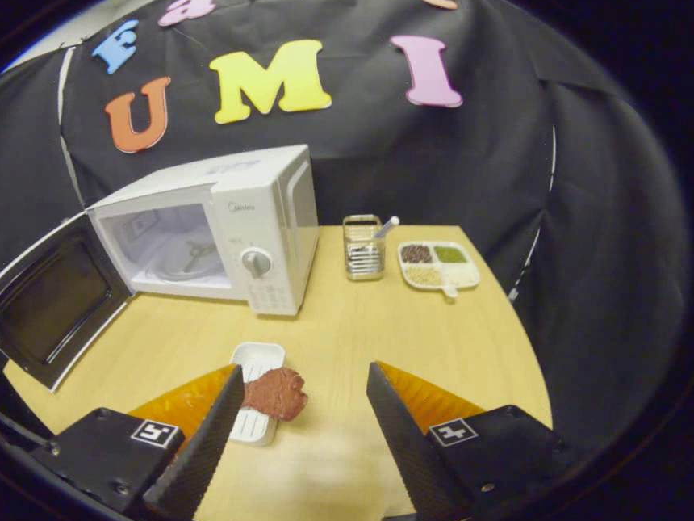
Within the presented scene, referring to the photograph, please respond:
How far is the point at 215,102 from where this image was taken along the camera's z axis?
557mm

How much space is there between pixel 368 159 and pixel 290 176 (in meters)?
0.381

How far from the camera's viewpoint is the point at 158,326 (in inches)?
14.50

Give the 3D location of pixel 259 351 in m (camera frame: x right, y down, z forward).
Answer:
(-0.117, 0.144, 0.321)

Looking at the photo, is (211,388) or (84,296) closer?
(211,388)

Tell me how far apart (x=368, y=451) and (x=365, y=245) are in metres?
0.394

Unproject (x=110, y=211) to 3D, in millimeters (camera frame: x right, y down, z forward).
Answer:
(-428, -111, 319)

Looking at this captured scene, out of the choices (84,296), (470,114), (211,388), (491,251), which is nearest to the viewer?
(211,388)

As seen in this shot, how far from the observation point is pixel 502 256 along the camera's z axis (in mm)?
816

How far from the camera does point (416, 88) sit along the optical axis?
53.0cm

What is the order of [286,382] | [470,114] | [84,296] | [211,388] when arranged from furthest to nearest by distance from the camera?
[470,114] → [84,296] → [286,382] → [211,388]

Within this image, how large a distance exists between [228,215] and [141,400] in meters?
0.338

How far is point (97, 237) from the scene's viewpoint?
331mm

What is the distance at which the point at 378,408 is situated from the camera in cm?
11.8

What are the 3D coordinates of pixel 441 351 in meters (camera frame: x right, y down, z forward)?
(0.143, 0.147, 0.338)

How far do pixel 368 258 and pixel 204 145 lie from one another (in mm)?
625

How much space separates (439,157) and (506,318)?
515 mm

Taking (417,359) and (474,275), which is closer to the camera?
(417,359)

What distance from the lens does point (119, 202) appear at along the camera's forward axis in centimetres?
31.1

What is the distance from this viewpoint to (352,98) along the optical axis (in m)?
0.570

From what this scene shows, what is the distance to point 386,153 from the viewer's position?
2.154ft

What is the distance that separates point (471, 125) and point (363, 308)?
2.127ft
